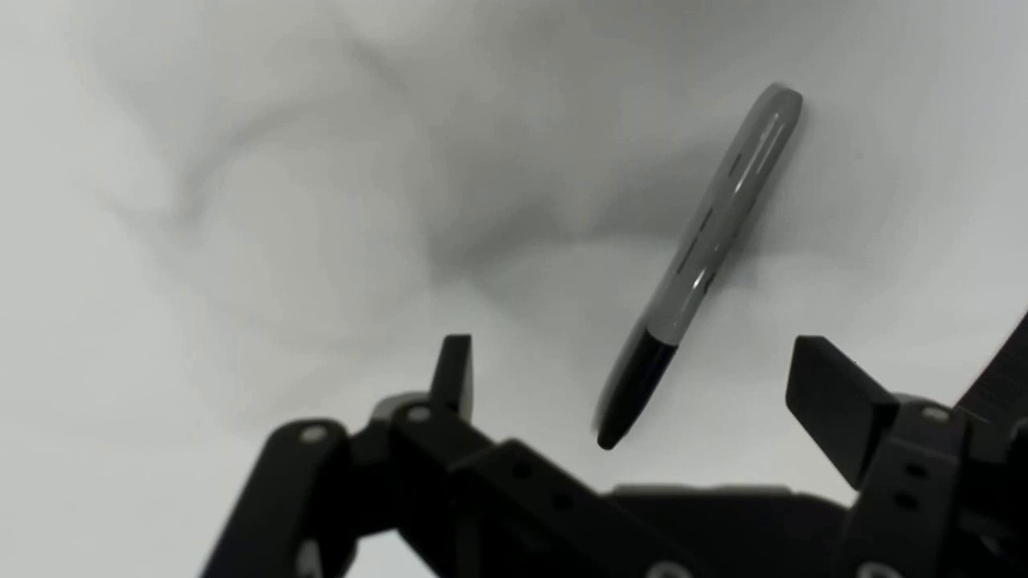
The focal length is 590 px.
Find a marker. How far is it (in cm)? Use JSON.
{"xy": [755, 151], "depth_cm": 18.2}
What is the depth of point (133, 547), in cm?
26.7
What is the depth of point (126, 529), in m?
0.262
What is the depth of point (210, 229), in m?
0.201
